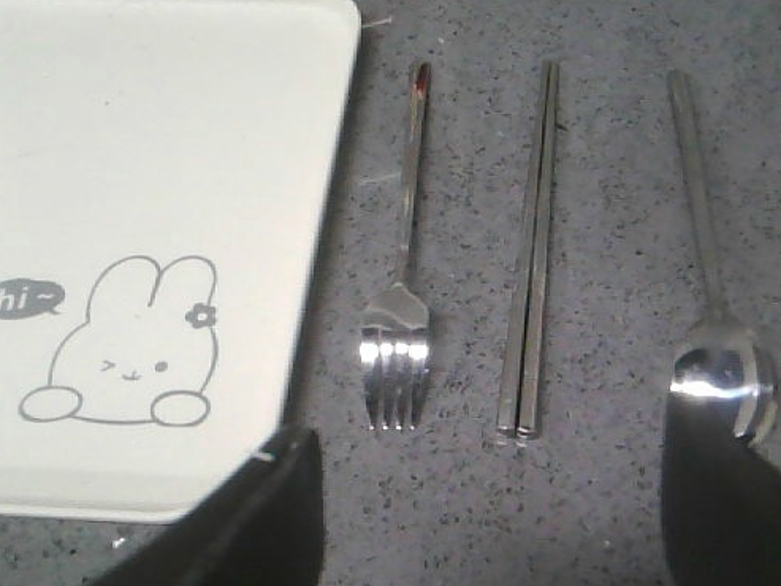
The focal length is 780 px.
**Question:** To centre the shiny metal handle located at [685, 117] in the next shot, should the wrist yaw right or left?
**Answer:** Right.

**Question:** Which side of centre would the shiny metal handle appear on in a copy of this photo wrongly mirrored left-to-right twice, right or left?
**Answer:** Right.

